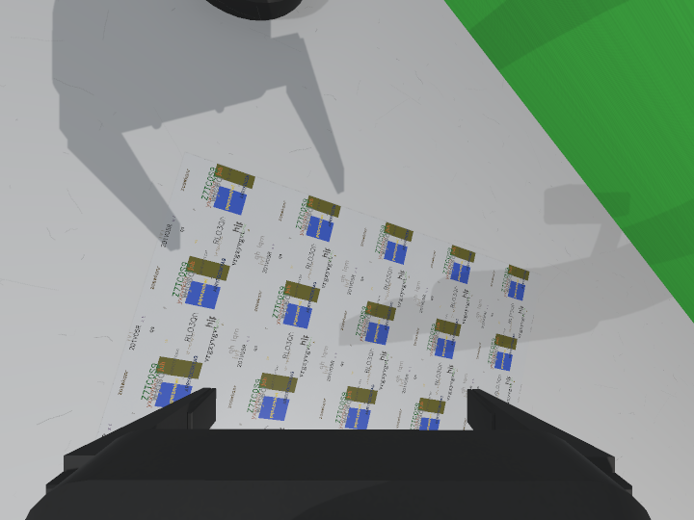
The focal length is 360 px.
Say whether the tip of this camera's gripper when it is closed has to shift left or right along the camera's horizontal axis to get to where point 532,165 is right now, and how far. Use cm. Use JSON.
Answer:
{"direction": "right", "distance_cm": 16.5}

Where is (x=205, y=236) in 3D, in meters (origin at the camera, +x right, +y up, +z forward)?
(-0.085, 0.014, 0.220)

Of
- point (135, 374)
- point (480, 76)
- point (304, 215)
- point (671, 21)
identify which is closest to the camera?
point (135, 374)

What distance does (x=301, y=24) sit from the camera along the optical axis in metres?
0.246

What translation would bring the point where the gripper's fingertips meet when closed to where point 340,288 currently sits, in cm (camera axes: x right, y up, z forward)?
(-0.2, 4.0, 10.2)

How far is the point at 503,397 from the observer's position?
30.2 centimetres

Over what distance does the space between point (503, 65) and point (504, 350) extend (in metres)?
0.479

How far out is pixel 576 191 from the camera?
34.0cm

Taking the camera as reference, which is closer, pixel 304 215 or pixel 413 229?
pixel 304 215

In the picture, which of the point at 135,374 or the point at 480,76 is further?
the point at 480,76

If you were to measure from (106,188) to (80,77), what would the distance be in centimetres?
6.1

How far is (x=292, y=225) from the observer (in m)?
0.240

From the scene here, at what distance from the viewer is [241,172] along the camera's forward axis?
0.752 ft

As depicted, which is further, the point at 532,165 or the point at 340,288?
the point at 532,165

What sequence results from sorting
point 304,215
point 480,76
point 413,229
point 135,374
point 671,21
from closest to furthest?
point 135,374
point 304,215
point 413,229
point 480,76
point 671,21

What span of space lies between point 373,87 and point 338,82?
2.7 centimetres

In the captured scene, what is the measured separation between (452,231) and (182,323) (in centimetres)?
20.3

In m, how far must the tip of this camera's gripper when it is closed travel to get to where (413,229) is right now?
0.158

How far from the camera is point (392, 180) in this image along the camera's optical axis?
0.269 m

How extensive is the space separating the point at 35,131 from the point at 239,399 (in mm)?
185

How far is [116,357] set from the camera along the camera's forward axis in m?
0.202

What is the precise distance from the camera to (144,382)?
0.206 metres

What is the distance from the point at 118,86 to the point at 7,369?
0.528 feet

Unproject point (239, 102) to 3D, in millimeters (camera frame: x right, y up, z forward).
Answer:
(-68, 100, 230)

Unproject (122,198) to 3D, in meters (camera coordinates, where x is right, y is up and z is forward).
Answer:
(-0.126, 0.034, 0.205)

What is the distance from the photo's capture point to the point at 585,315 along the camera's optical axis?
34.0 centimetres
